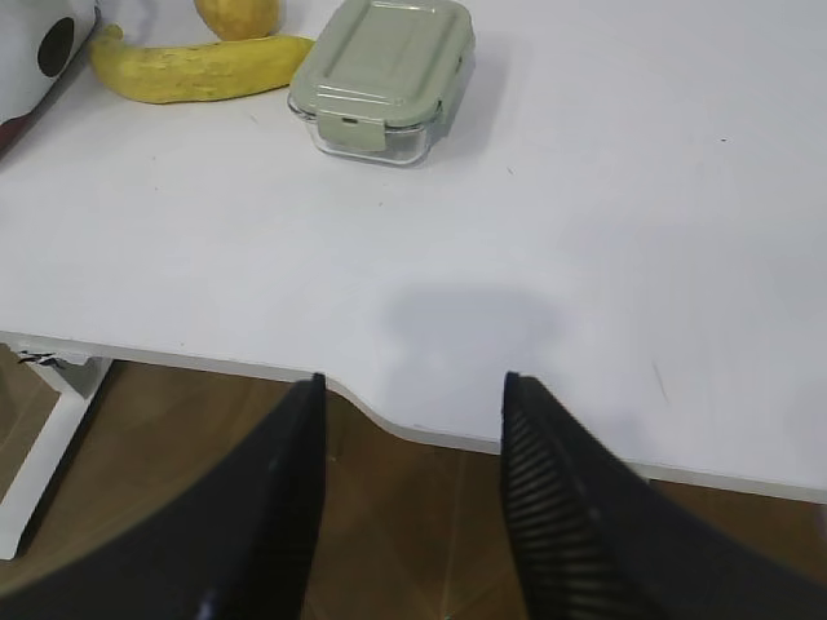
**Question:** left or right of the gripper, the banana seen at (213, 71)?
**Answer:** left

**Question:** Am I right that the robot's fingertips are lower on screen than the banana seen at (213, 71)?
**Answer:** yes

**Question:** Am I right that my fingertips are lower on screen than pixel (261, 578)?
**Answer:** no

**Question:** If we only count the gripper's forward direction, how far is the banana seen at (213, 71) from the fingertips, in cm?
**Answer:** 41.2 cm

